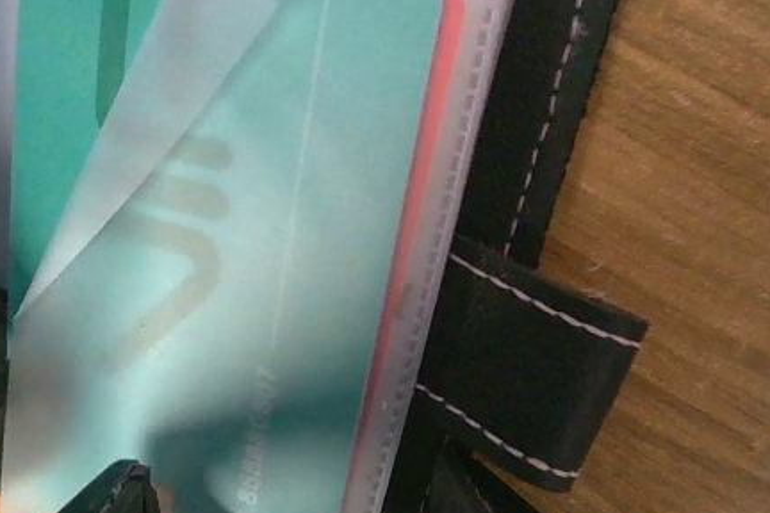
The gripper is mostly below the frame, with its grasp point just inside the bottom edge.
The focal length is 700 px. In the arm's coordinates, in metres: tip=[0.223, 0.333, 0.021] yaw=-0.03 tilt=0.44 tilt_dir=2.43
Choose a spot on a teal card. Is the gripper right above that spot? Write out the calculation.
Teal card: pixel (211, 342)
Where the gripper would land: (295, 497)
Offset right in the picture: about -0.009 m
Offset up in the picture: about 0.024 m
Picture right, in the arm's axes = (cos(yaw), sin(yaw)) = (cos(-0.03), sin(-0.03)) = (1.000, -0.030)
Picture up, in the arm's axes = (-sin(yaw), cos(yaw)) = (0.030, 1.000)
Move = offset right * picture right + offset up * picture up = -0.009 * (1.000, -0.030) + 0.024 * (0.030, 1.000) = (-0.008, 0.024) m
New position = tip + move = (0.223, 0.333) + (-0.008, 0.024) = (0.215, 0.357) m
Length of the move = sqrt((-0.008)^2 + 0.024^2) = 0.025 m
Lined up (within 0.02 m)? 0.025 >= 0.02, so no
